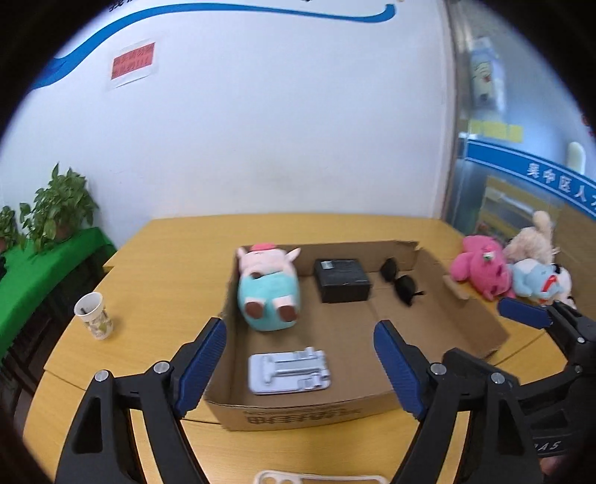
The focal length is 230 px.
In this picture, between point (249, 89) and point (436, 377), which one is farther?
point (249, 89)

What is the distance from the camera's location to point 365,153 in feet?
2.730

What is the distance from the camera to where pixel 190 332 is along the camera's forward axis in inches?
13.88

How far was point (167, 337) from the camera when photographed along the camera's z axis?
1.100 feet

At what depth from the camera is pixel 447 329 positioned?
36.7cm

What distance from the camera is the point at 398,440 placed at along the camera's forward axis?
203mm

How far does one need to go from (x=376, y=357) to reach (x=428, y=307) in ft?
0.632

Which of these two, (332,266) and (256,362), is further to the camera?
(332,266)

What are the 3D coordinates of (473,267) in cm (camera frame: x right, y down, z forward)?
(46.0, 3.0, 48.1)

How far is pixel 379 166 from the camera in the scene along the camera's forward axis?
2.845ft

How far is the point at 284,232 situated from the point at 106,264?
600 millimetres

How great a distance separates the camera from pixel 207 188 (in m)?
0.829

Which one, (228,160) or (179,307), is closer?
(179,307)

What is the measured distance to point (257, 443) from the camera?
0.207 m

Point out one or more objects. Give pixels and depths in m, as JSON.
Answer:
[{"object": "yellow bench", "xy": [157, 268], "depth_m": 0.517}]

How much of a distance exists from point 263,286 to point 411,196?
35.44 inches

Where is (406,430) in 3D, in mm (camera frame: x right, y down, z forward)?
(142, 233, 214)

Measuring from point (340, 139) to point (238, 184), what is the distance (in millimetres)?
436
